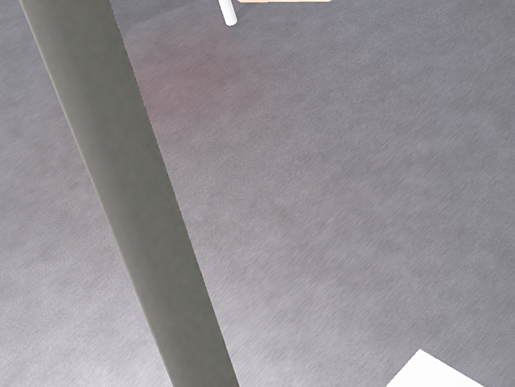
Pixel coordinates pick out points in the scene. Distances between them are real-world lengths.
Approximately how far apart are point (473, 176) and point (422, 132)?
6.80 inches

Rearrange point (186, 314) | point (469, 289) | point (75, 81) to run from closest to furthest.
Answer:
point (75, 81) < point (186, 314) < point (469, 289)

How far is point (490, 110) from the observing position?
2169 millimetres

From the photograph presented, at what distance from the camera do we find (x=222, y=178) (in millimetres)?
2225

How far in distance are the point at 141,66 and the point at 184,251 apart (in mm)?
1976

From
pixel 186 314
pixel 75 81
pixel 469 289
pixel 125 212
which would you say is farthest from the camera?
pixel 469 289

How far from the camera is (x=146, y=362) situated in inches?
75.91

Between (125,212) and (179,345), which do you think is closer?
(125,212)

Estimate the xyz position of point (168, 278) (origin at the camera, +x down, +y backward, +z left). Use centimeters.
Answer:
(5.3, -65.3, 5.6)

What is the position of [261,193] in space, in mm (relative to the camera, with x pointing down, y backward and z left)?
(-1, -2165, -9)

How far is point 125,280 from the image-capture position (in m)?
2.086

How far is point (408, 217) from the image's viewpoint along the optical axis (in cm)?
201.8

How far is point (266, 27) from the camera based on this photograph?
256.6 cm

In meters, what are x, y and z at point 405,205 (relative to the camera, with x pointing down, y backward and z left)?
(0.023, -2.042, -0.292)

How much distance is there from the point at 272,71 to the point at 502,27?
1.753 ft

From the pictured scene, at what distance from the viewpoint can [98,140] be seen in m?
0.585

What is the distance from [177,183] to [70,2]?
5.649 feet

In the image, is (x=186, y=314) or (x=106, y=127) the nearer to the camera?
(x=106, y=127)

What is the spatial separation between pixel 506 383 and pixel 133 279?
118.7 centimetres

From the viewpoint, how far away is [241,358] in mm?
1881

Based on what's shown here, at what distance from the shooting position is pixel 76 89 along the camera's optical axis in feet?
1.848

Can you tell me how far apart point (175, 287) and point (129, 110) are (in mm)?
133
